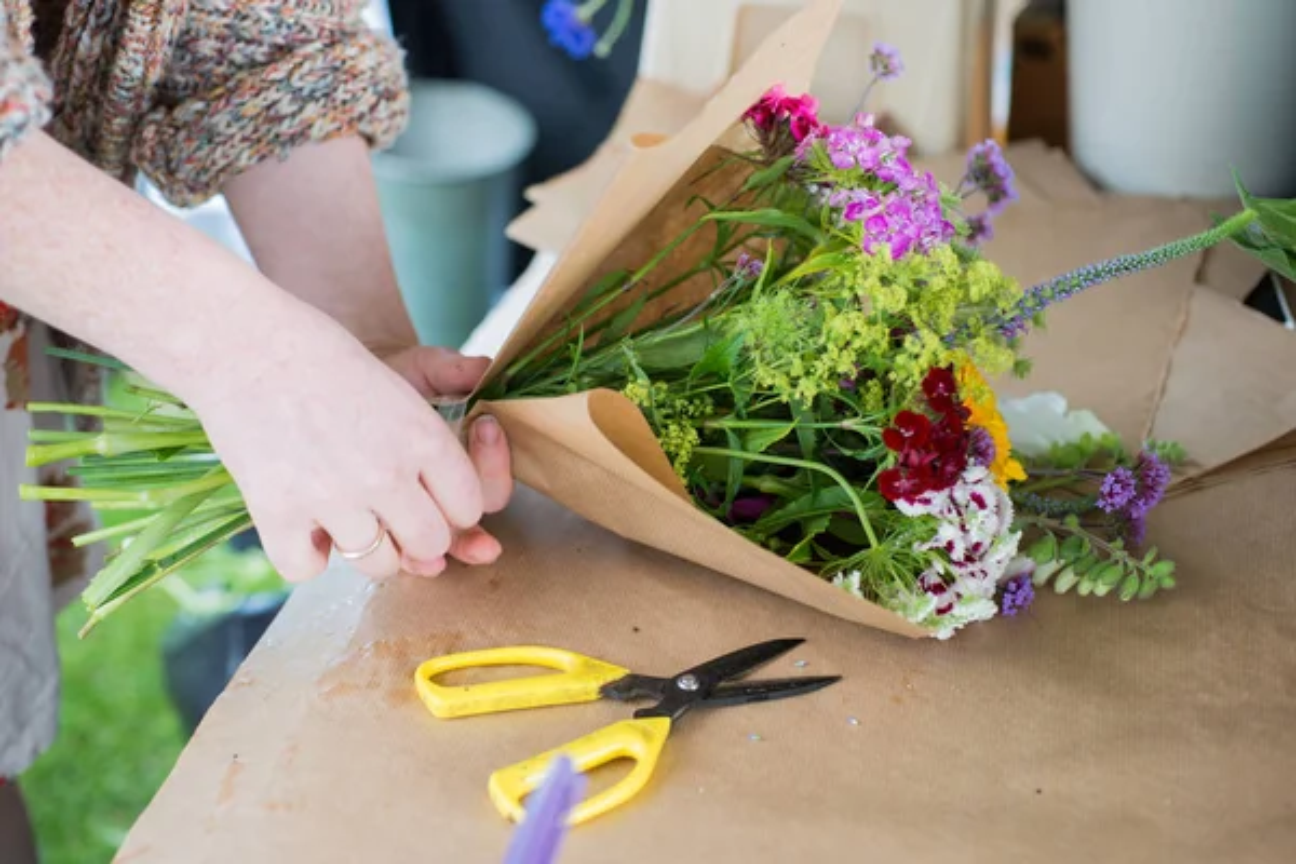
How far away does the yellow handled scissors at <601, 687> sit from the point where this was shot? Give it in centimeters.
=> 90.2
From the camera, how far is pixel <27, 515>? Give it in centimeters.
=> 109.1
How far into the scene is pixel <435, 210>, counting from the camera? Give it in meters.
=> 1.683
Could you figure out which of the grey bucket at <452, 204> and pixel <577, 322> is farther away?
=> grey bucket at <452, 204>
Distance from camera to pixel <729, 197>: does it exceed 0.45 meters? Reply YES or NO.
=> YES
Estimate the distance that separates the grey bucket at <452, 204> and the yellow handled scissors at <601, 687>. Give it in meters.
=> 0.847
